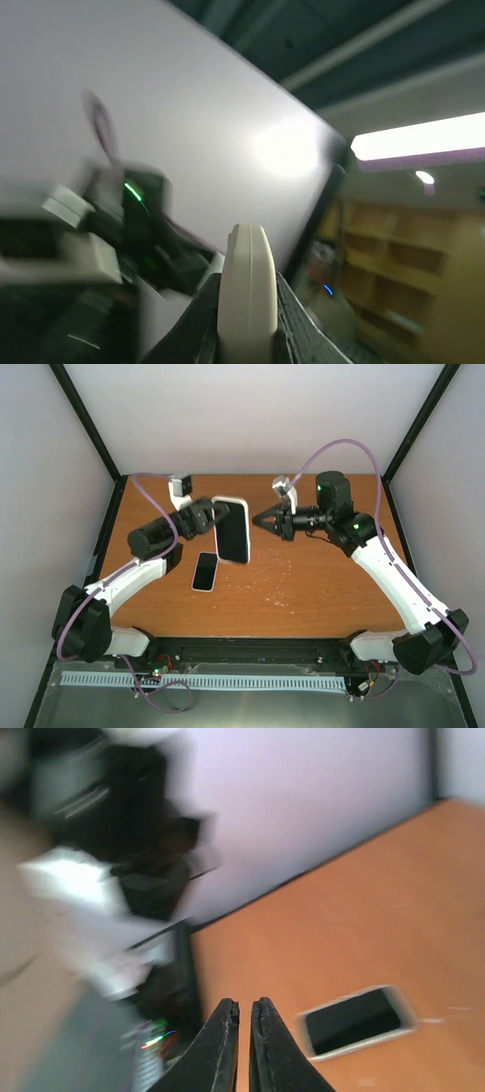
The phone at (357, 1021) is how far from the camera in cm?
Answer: That's 43 centimeters.
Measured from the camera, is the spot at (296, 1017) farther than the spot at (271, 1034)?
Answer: yes
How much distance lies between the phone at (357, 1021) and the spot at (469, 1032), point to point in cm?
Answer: The distance is about 13 centimeters.
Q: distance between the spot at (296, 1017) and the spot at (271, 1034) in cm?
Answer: About 43 centimeters, straight-line.
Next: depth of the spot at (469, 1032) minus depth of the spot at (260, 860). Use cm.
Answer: -41 centimeters.
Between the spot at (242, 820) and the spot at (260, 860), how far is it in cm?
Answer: That's roughly 12 centimeters.
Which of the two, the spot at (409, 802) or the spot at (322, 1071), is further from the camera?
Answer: The spot at (409, 802) is the more distant one.
